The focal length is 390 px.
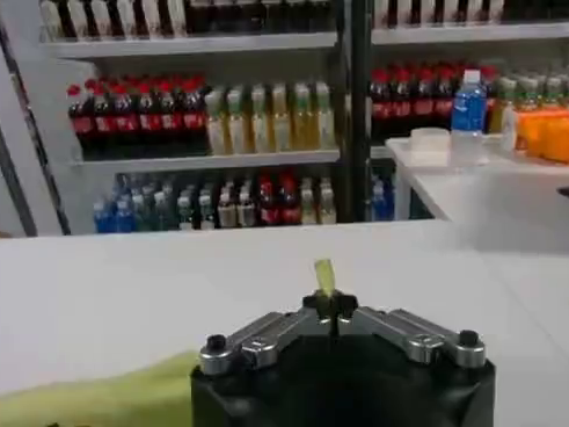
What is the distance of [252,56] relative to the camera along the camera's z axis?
149.5 centimetres

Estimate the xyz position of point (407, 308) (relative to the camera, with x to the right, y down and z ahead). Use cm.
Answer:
(13.1, 10.0, 39.6)

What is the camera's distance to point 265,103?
1277mm

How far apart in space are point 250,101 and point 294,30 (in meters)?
0.26

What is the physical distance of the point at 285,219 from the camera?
4.469ft

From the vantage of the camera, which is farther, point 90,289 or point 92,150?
point 92,150

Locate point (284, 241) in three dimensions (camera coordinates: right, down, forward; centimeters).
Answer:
(0.1, 4.1, 56.0)

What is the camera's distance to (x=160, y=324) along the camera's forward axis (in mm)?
411

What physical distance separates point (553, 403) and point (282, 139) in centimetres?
110.9

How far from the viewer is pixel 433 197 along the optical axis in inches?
26.67

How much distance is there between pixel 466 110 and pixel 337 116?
559mm

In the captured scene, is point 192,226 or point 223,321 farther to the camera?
point 192,226

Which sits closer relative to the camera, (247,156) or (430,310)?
(430,310)

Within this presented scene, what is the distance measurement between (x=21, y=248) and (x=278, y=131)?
833 mm

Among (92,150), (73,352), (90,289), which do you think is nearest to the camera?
(73,352)

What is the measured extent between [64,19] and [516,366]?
1442mm

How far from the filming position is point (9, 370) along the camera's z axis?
1.211 ft

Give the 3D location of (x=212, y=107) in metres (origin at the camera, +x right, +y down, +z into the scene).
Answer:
(-0.230, -0.344, 1.279)

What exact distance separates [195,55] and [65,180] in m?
0.65

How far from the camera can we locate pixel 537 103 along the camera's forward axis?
3.992 ft

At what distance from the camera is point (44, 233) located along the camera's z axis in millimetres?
2132

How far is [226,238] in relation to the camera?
58.7 cm

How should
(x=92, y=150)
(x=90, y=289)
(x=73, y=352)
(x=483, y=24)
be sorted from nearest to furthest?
(x=73, y=352) < (x=90, y=289) < (x=483, y=24) < (x=92, y=150)
